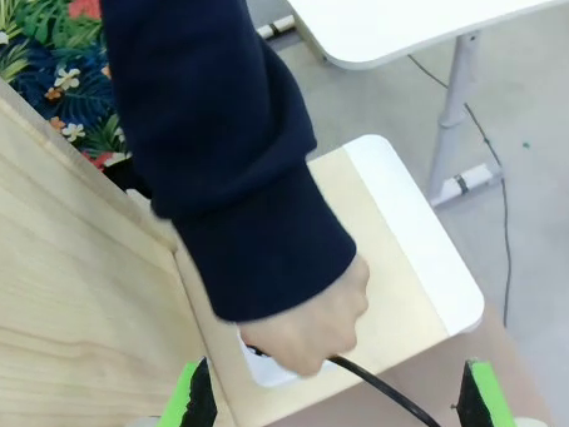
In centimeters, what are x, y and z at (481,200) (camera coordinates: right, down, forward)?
(62.3, -4.6, 134.2)

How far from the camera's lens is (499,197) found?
52.61 inches

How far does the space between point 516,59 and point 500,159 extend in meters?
0.505

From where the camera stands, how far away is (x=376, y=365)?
1.104 ft

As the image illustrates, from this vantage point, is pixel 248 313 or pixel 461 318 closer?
pixel 248 313

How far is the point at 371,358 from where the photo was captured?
33.9 centimetres

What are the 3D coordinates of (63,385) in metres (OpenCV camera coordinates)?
(-0.090, 0.067, 0.158)

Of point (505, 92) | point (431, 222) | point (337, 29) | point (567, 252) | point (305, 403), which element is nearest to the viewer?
point (305, 403)

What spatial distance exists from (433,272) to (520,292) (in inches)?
40.86

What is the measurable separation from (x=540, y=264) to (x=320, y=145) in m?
0.826

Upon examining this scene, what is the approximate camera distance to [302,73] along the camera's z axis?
5.562 feet

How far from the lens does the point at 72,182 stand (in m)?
0.254

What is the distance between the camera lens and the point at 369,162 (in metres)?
0.405

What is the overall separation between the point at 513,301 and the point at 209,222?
122.8cm

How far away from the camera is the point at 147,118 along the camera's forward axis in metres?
0.209

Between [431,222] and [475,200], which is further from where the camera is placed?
[475,200]

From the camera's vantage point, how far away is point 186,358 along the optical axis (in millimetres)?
310

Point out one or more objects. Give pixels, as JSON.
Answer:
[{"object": "cable", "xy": [407, 408]}]
